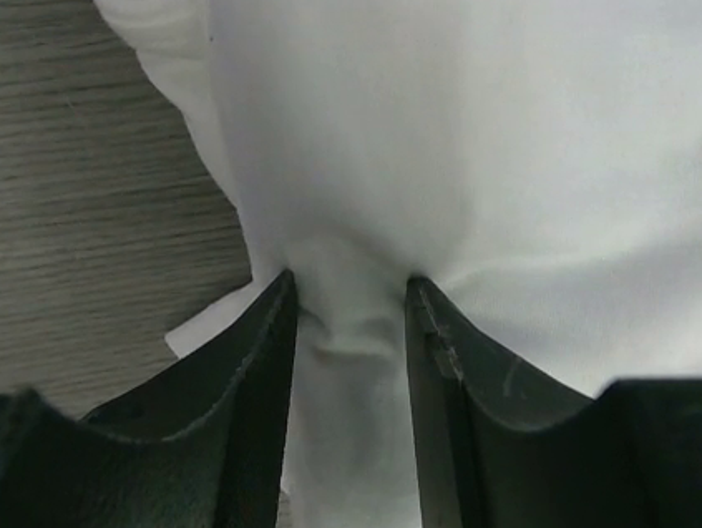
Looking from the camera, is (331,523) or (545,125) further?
(331,523)

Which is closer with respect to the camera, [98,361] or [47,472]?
[47,472]

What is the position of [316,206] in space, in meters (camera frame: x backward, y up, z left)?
(-0.137, 0.012, 0.007)

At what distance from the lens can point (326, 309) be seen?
14.7cm

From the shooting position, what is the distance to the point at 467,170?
0.456ft

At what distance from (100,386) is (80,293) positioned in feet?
0.079

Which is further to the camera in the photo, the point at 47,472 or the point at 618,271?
the point at 618,271

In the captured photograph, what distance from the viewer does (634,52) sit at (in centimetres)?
13.5

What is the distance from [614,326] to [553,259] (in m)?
0.025

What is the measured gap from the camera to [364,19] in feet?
0.410

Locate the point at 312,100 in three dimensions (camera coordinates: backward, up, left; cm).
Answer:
(-12.9, 3.3, 0.8)

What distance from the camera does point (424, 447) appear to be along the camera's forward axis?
0.108 m

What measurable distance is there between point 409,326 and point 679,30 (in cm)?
8.6

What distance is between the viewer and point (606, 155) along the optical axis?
142mm

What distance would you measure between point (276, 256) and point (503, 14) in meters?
0.070

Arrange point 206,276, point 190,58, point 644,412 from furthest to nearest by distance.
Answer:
point 206,276
point 190,58
point 644,412

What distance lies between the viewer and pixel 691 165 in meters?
0.146

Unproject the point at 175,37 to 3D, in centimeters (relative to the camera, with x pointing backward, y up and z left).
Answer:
(-12.4, 4.4, 3.4)

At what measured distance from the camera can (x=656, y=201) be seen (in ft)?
0.486

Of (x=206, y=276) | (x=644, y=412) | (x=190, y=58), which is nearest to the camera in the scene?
(x=644, y=412)

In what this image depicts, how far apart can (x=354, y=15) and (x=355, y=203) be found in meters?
0.038

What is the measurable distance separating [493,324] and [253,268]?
0.058m

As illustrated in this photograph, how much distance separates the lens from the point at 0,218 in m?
0.138
